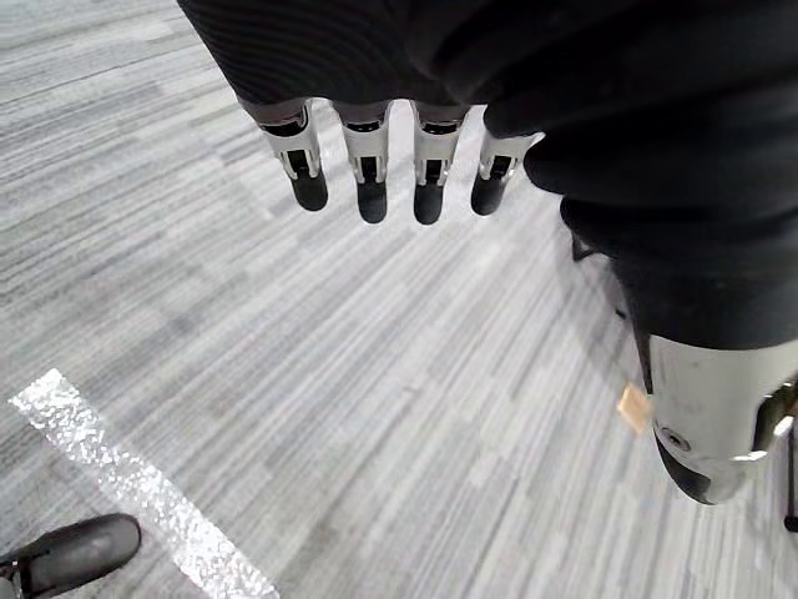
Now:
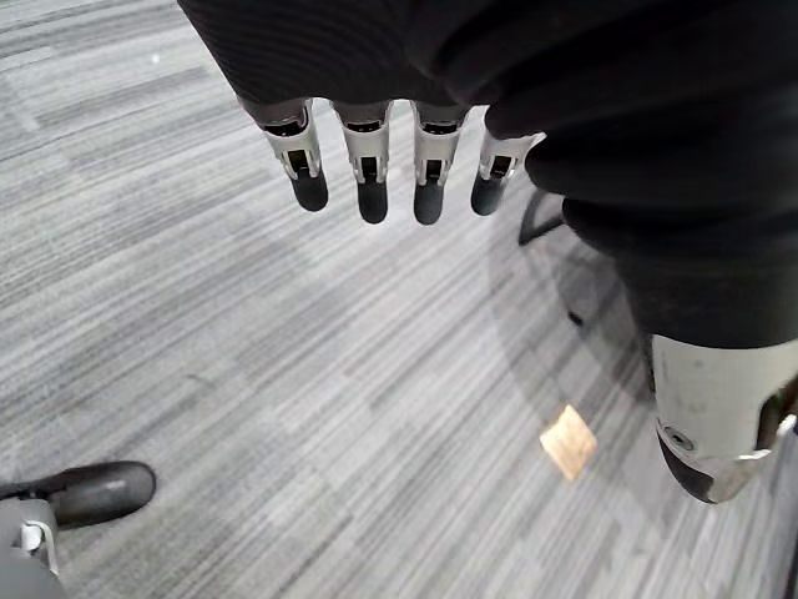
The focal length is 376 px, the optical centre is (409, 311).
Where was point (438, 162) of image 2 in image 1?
on the gripper
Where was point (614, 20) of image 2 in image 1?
on the gripper
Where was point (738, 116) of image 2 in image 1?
on the gripper
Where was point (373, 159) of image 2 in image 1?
on the gripper
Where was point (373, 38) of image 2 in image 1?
on the gripper
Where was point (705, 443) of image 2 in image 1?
on the gripper
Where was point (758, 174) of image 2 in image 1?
on the gripper
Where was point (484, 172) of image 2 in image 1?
on the gripper
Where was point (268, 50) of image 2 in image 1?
on the gripper
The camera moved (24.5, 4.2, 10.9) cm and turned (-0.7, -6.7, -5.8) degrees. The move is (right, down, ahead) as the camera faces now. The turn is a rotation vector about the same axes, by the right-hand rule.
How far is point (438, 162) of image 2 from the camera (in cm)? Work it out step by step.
In image 1: it moves with the camera, so can't triangulate
Depth: about 15.3 cm
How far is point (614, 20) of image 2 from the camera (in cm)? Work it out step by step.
In image 1: it moves with the camera, so can't triangulate
Depth: about 4.9 cm
